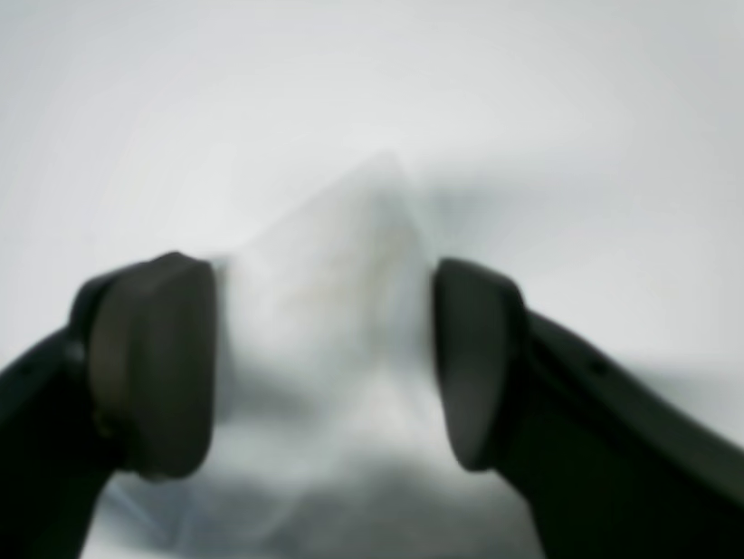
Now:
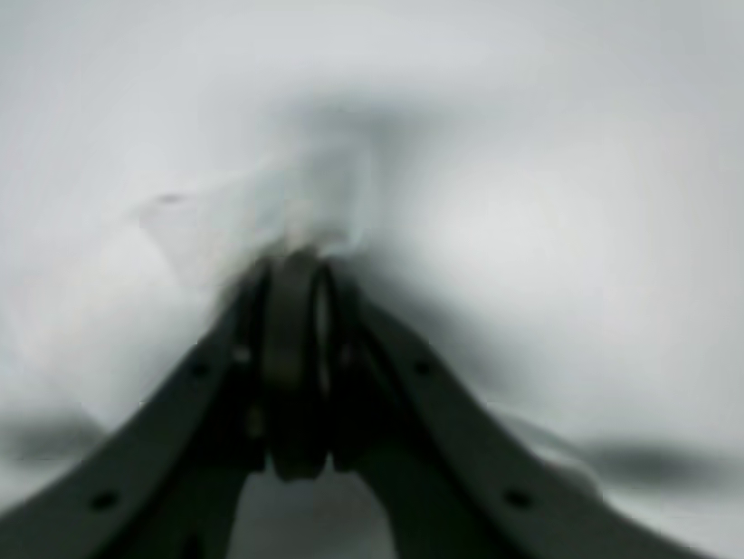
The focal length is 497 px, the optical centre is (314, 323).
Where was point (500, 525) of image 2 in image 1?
on the gripper
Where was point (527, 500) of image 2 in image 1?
on the gripper
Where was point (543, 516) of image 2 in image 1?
on the gripper
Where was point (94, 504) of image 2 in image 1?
on the gripper
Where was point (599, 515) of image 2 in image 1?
on the gripper
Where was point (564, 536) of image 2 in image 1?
on the gripper
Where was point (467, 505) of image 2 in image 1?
on the gripper
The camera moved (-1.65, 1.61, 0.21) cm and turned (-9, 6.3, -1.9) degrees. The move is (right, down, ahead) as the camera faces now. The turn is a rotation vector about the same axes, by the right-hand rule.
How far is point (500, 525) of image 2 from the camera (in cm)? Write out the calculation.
Match in image 1: it moves with the camera, so can't triangulate
Depth ≈ 5.4 cm
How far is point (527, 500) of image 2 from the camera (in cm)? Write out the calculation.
Match in image 1: it moves with the camera, so can't triangulate
Depth ≈ 5.8 cm
